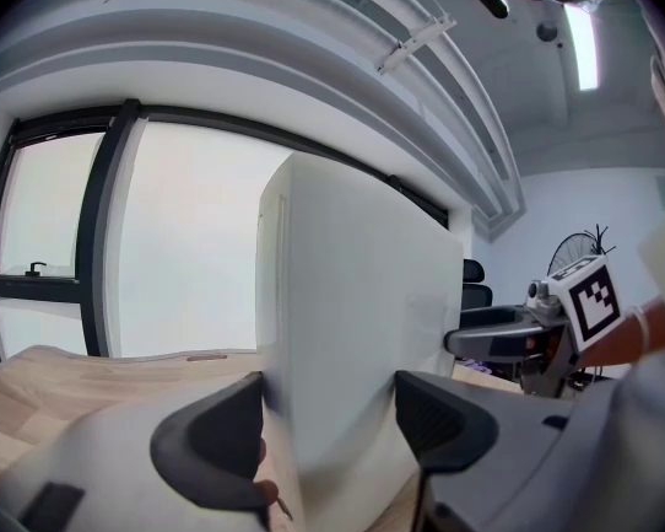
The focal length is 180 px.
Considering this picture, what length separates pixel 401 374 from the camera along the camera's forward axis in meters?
0.081

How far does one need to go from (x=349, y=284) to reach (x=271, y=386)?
0.186 feet

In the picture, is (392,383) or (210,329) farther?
(210,329)

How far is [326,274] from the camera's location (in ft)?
0.232

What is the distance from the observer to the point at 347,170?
0.078 meters

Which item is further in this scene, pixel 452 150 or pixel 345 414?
pixel 452 150

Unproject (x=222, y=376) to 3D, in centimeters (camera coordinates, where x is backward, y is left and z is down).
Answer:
(-37.5, 27.4, 27.0)

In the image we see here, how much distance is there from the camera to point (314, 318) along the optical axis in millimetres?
68

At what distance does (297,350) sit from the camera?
64 mm

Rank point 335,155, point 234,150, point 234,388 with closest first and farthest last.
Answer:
point 234,388, point 234,150, point 335,155

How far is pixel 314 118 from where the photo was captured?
32.03 inches

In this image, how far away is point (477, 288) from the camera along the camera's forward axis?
112.0 centimetres

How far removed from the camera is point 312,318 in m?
0.067

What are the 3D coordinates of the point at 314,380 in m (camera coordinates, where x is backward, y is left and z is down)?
(-0.065, 0.007, 0.045)

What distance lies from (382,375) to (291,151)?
1197 millimetres

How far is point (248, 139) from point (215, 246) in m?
0.606

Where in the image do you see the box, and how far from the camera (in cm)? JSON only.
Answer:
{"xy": [360, 372], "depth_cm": 7.6}

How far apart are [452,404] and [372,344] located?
0.043 m
